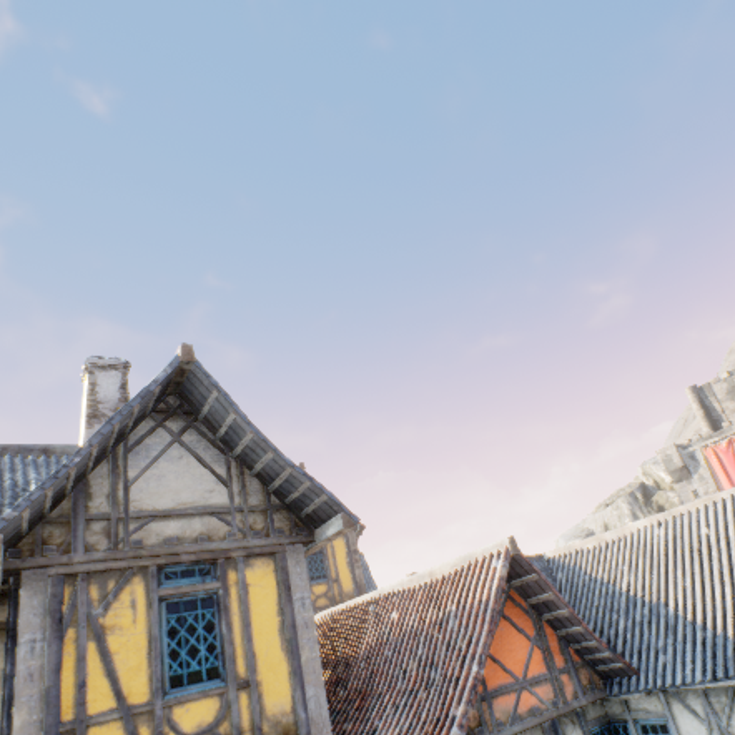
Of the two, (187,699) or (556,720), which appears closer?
(187,699)

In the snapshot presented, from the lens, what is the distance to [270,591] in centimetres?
837

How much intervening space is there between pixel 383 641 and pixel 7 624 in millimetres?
6951

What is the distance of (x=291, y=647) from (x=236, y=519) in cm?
220

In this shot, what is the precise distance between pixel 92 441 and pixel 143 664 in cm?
311

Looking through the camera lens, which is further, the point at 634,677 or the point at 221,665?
the point at 634,677

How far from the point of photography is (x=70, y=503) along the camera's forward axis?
7.64m

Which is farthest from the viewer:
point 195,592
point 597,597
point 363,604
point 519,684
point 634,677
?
point 363,604

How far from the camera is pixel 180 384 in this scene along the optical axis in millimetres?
9066

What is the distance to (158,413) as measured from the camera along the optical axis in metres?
9.02

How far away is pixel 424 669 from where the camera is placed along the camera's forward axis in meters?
9.08

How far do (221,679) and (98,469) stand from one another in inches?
141

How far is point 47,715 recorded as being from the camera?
246 inches

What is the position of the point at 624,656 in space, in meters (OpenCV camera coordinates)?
(5.08, 5.75, 9.89)

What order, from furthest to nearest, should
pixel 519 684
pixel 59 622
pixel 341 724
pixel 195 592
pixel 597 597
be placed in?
pixel 597 597
pixel 341 724
pixel 519 684
pixel 195 592
pixel 59 622

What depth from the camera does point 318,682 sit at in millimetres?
7967

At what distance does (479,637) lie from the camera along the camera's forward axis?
8321 millimetres

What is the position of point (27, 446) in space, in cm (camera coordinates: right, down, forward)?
(-658, 160, 1044)

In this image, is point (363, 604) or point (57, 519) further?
point (363, 604)

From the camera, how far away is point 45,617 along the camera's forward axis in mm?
6803

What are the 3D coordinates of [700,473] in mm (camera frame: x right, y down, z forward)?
(25771, 8343, 39656)

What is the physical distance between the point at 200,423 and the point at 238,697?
4.37 metres

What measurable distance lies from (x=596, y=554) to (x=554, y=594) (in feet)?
13.0
